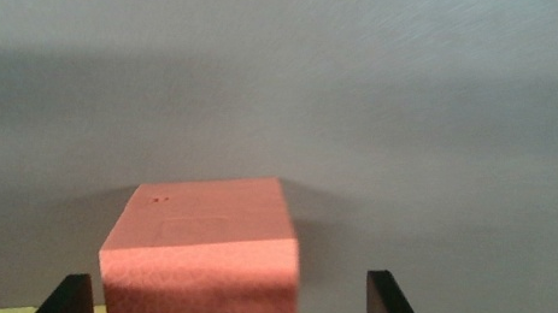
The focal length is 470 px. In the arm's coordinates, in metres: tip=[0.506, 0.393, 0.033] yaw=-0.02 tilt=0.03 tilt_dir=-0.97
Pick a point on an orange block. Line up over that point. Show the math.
Orange block: pixel (201, 289)
Where the gripper would land: (231, 278)
Gap right in the picture ≈ -0.007 m
Gap up in the picture ≈ 0.010 m (measured in the arm's xy plane; from this camera angle, the point appears below the landing spot)
Picture right, in the arm's axes = (cos(yaw), sin(yaw)) = (cos(-0.02), sin(-0.02)) = (1.000, -0.020)
Picture up, in the arm's axes = (-sin(yaw), cos(yaw)) = (0.020, 1.000)
Move = gap right × picture right + gap up × picture up = -0.007 × (1.000, -0.020) + 0.010 × (0.020, 1.000) = (-0.007, 0.010) m
Target = tip + move = (0.506, 0.393) + (-0.007, 0.010) = (0.499, 0.403) m
Length of the move = √((-0.007)² + 0.010²) = 0.012 m
Lined up before the move (within 0.02 m)? 0.012 < 0.02, so yes
